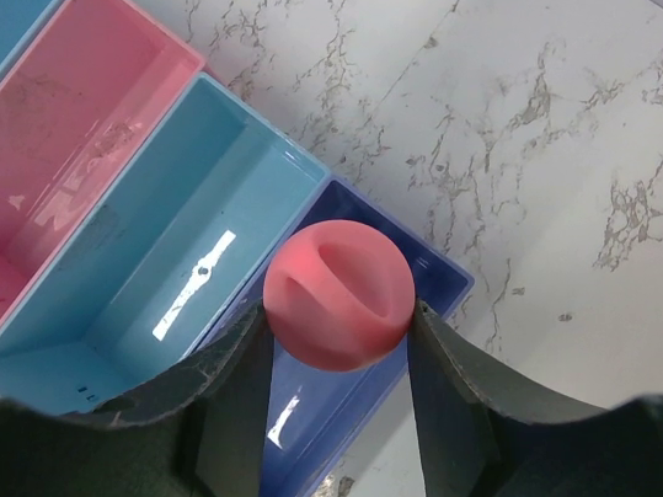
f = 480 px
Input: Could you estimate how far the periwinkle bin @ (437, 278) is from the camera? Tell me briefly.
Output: 223 mm, roughly.
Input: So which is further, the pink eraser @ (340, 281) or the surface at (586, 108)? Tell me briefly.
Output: The farther one is the surface at (586, 108).
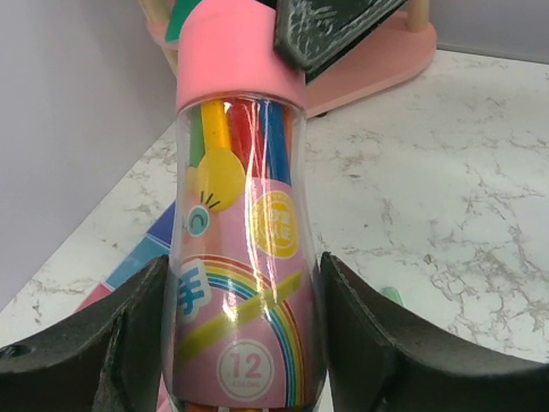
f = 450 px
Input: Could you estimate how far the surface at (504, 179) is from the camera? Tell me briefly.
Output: 539 mm, roughly.
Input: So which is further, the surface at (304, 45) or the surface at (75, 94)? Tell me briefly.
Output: The farther one is the surface at (75, 94).
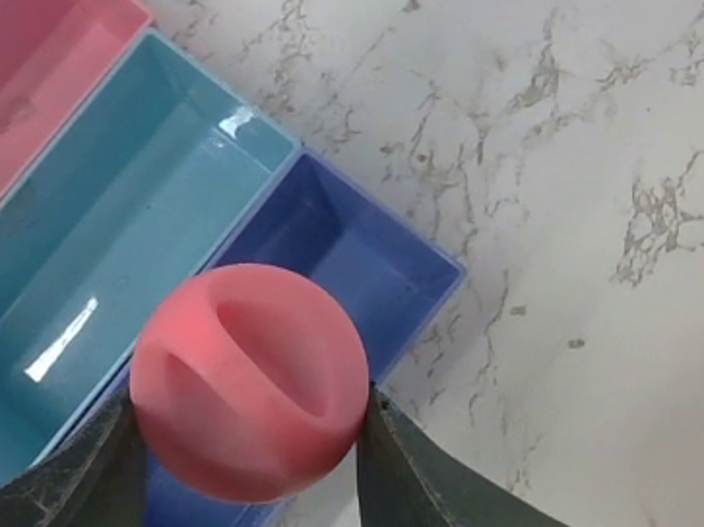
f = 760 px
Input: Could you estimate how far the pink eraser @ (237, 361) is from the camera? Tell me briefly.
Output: 120 mm, roughly.
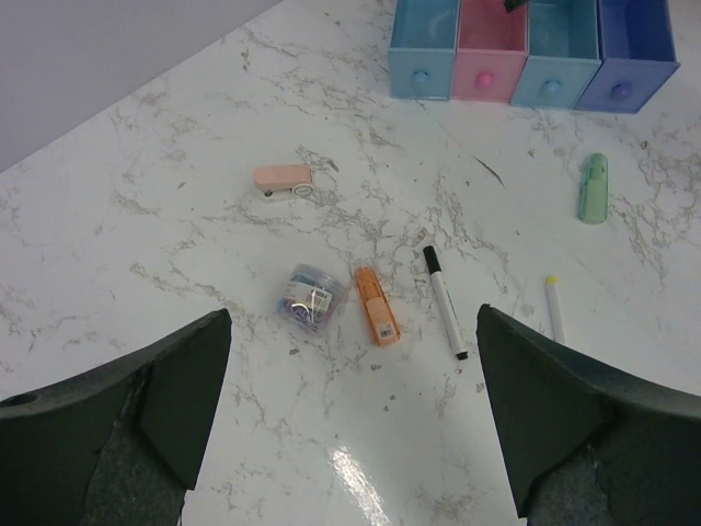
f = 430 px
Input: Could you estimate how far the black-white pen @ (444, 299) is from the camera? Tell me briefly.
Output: 440 mm, roughly.
